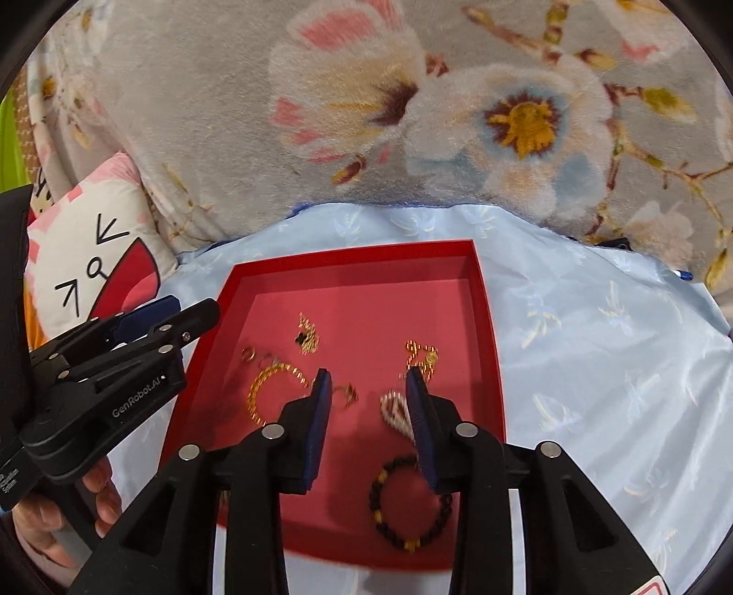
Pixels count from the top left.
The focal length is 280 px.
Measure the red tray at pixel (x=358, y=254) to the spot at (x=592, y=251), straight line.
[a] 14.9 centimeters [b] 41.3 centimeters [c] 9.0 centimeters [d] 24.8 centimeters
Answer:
[d]
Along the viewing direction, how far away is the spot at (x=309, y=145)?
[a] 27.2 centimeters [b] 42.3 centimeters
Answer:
[a]
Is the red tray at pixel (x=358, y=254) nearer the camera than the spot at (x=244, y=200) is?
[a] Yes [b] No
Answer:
[a]
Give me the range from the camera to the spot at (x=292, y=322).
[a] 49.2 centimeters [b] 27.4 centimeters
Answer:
[b]
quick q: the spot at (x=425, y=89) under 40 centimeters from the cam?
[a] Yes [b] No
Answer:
[a]
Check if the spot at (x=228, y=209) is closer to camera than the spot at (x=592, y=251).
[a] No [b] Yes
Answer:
[a]
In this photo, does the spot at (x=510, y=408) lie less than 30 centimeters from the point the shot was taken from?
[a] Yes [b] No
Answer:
[a]
